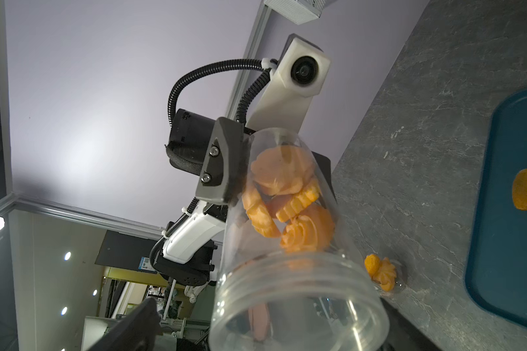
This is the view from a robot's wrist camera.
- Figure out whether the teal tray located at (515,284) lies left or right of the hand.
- Right
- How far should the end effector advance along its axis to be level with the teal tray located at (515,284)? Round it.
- 6 in
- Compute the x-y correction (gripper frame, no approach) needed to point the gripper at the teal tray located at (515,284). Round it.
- Right: 13 in and down: 6 in
